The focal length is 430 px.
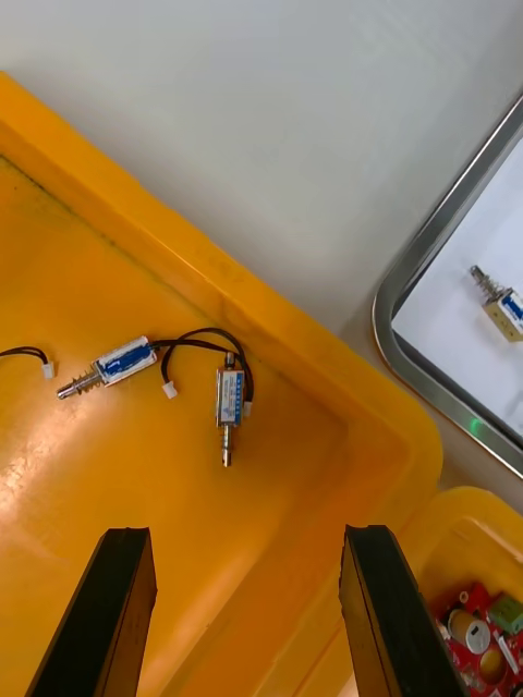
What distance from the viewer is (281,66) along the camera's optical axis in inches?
10.24

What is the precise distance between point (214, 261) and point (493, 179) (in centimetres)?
20.7

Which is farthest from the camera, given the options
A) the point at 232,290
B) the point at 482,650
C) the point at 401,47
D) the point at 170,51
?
the point at 401,47

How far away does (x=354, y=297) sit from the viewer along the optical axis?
0.256m

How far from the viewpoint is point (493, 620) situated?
24.4 cm

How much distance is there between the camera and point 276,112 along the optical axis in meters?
0.258

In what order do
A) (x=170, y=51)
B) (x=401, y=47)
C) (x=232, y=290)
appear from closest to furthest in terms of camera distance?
(x=232, y=290) < (x=170, y=51) < (x=401, y=47)

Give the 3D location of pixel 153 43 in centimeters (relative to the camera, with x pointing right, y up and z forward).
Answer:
(-5.8, 17.5, 25.0)

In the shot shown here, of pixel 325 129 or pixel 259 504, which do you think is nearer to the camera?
pixel 259 504

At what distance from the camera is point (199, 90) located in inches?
9.94

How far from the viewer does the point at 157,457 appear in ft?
0.767

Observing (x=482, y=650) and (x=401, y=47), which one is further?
(x=401, y=47)

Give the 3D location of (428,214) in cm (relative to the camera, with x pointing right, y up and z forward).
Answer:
(11.1, 7.7, 26.5)

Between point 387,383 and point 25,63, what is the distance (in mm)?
262

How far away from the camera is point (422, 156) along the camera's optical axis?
0.268 metres

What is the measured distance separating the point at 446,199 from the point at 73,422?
0.237 meters

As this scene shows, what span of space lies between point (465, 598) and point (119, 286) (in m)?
0.265

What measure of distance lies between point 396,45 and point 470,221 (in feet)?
0.404

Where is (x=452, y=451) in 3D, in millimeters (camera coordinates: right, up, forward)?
(122, -69, 257)

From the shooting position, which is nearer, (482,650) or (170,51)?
(482,650)

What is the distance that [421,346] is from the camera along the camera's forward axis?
0.257 m

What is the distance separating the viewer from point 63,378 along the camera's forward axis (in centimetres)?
22.9

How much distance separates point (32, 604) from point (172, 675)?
0.274 ft
